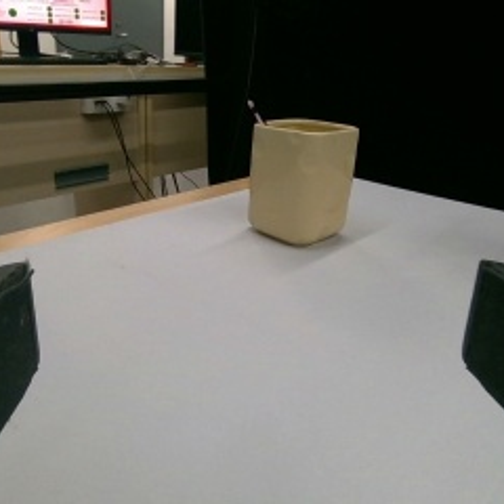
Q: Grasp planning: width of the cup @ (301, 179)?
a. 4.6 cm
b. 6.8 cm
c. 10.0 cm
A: c
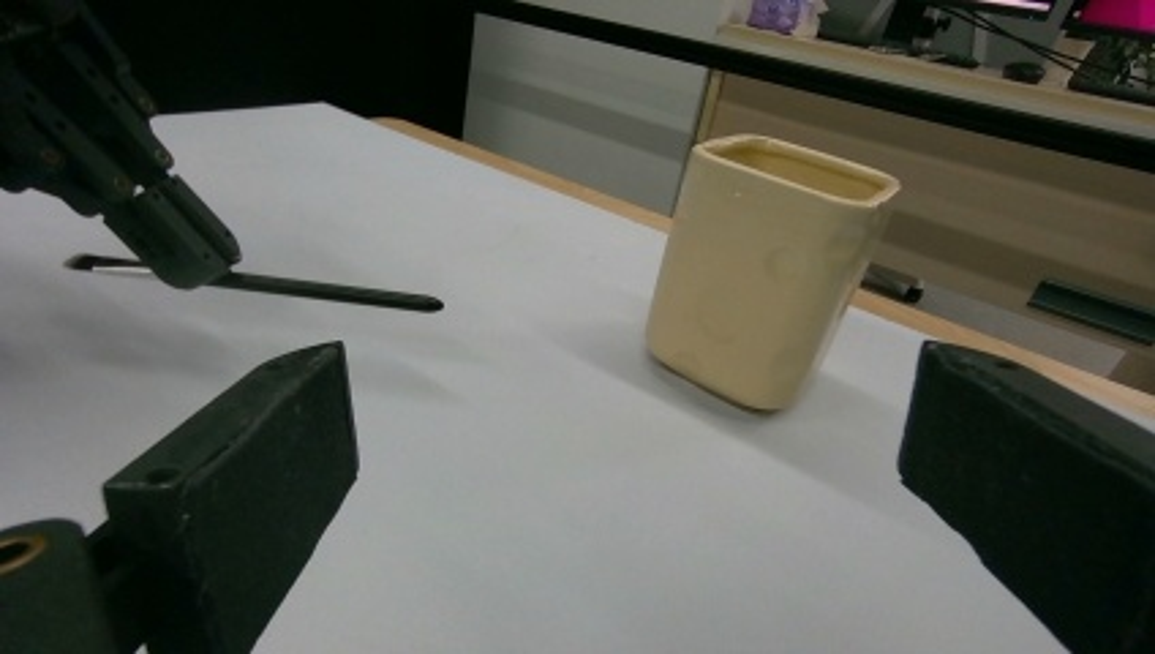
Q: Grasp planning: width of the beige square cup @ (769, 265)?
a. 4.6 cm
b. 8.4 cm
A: b
